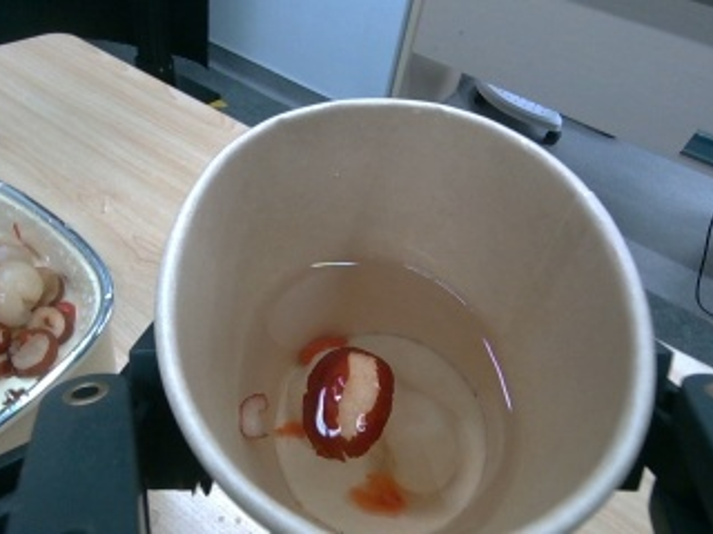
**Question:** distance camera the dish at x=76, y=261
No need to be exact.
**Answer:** About 19 centimetres.

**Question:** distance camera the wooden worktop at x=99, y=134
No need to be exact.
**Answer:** About 45 centimetres.

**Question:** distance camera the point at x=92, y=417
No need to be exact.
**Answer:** About 6 centimetres.

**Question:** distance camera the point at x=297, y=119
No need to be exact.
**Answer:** About 9 centimetres.

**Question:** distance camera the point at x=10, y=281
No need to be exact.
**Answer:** About 17 centimetres.

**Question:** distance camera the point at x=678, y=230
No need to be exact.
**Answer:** About 165 centimetres.

